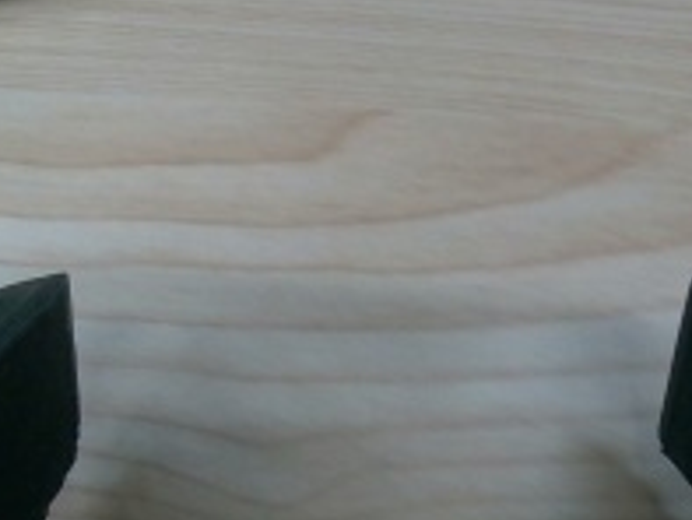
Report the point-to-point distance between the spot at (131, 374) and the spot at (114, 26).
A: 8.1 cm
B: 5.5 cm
A: 8.1 cm
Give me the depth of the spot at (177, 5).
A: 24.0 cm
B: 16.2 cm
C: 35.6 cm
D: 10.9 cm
B: 16.2 cm
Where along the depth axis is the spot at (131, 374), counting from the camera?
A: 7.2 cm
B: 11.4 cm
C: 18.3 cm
B: 11.4 cm
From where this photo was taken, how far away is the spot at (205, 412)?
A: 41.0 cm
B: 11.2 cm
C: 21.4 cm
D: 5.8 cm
B: 11.2 cm
